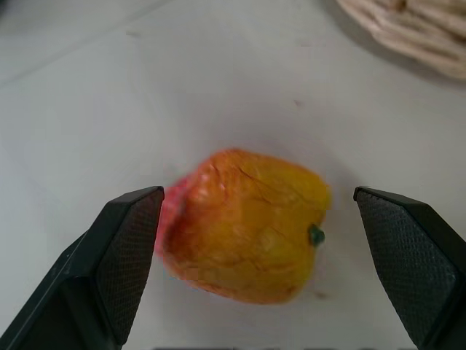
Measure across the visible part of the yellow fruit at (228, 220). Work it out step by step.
Physical span ≈ 5.4 cm
Edge pixels: (164, 202), (314, 246)
Span in the image = √((314 − 164)² + (246 − 202)²) = 156 px
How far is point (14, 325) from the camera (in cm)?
5.3
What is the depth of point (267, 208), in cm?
8.7
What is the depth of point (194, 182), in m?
0.097
